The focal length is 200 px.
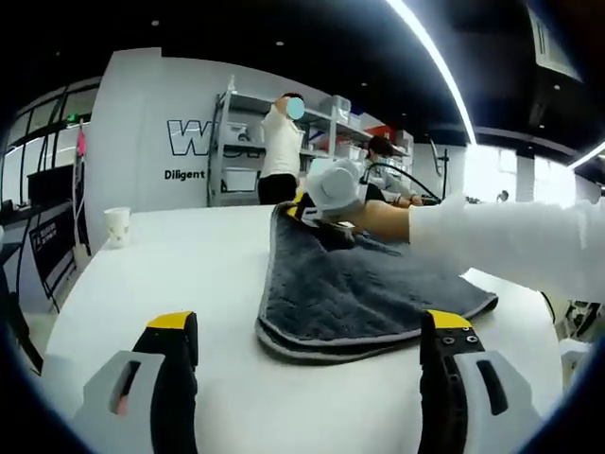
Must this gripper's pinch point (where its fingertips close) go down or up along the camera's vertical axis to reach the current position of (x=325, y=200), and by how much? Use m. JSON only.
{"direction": "up", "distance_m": 0.084}

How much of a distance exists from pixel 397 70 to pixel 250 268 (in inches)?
133.95

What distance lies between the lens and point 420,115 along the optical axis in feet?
11.981

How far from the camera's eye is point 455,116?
3176 mm

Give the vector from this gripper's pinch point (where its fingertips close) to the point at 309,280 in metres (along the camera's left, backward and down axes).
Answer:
(-0.007, -0.126, 0.019)

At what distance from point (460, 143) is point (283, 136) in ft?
20.462

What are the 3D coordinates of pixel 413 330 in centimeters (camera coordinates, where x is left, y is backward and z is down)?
(-11.0, -16.2, 10.7)

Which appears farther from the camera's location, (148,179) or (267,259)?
(148,179)

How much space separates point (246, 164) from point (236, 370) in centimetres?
279.6

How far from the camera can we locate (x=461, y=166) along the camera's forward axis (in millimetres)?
4570

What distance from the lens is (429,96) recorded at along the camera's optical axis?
8.709ft

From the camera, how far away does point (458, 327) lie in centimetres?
6.8

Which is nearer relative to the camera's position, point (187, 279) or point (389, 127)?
point (187, 279)

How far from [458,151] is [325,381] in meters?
6.993

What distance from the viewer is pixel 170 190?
80.78 inches

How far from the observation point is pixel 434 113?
336.0 centimetres

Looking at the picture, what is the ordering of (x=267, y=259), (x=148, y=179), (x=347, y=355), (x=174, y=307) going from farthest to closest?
(x=148, y=179) > (x=267, y=259) > (x=174, y=307) > (x=347, y=355)

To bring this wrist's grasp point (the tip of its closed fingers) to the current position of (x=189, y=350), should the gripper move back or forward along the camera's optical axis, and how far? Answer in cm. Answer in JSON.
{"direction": "back", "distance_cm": 5.5}

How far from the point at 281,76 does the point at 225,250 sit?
3.302 metres

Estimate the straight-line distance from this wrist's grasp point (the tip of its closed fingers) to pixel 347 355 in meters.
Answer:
0.080

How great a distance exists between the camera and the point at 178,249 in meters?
0.357

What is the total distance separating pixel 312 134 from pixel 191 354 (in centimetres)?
349.2

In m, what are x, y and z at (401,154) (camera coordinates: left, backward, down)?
(-2.253, -4.129, -1.692)

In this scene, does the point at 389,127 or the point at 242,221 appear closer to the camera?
the point at 242,221

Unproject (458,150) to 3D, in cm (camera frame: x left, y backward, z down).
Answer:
(-480.6, -457.0, -236.5)

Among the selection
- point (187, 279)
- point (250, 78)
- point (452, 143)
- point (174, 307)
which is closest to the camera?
point (174, 307)

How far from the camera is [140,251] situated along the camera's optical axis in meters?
0.311
